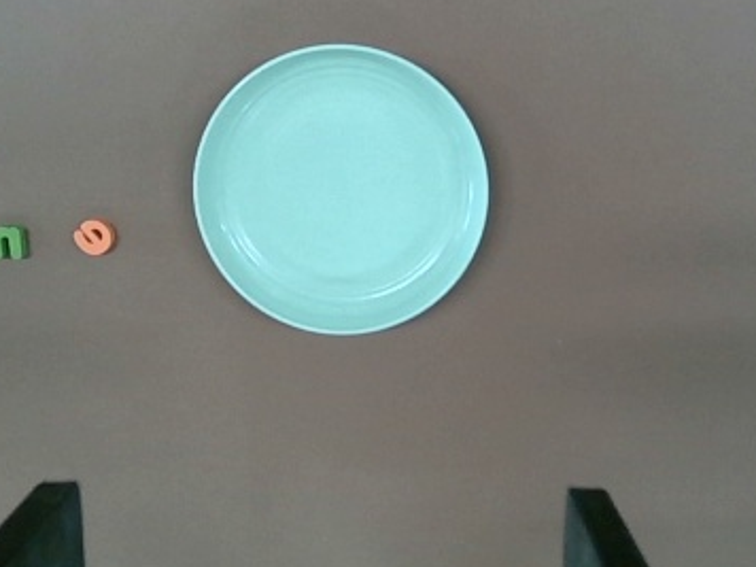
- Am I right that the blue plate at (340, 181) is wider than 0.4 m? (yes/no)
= no
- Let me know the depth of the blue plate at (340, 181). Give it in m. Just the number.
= 0.572
